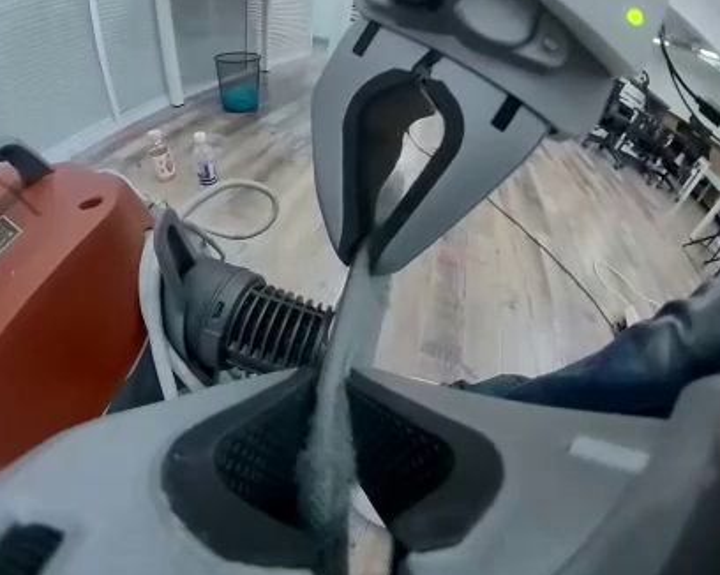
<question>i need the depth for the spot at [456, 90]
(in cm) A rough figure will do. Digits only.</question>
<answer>8</answer>
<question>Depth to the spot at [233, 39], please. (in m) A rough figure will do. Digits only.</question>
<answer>1.14</answer>
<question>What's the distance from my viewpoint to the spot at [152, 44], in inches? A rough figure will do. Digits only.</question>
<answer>28</answer>
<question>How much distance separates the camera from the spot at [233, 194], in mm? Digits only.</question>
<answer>723</answer>
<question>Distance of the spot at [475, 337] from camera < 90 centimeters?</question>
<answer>Yes.</answer>
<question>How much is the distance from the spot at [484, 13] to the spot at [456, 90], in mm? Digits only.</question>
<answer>31</answer>
